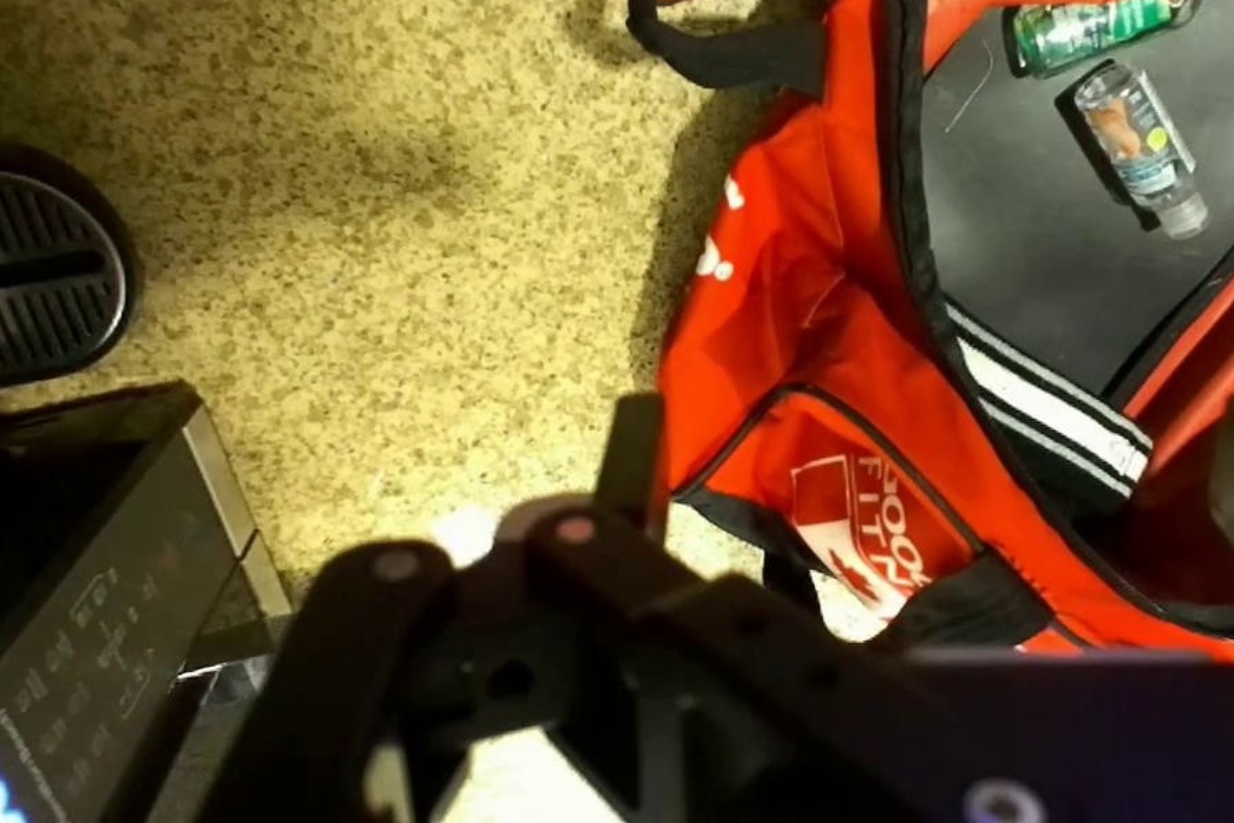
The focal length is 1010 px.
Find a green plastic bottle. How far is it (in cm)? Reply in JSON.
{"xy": [1096, 32], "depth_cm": 48.7}
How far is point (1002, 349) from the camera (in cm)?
49.2
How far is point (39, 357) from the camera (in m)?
0.431
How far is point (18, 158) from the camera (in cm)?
41.7
